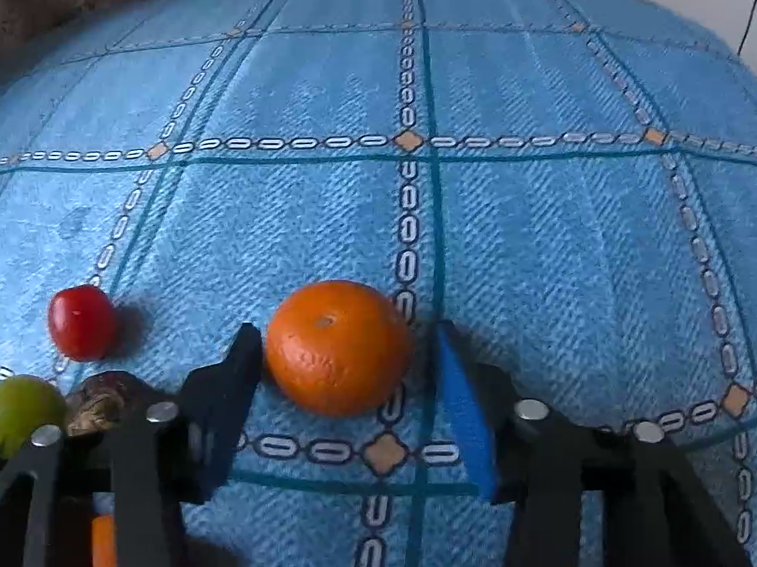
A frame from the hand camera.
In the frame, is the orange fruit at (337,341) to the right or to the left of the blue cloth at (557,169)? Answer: left
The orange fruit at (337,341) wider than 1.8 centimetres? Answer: yes
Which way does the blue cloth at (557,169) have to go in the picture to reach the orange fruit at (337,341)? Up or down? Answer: down
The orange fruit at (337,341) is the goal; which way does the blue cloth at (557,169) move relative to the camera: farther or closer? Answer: closer
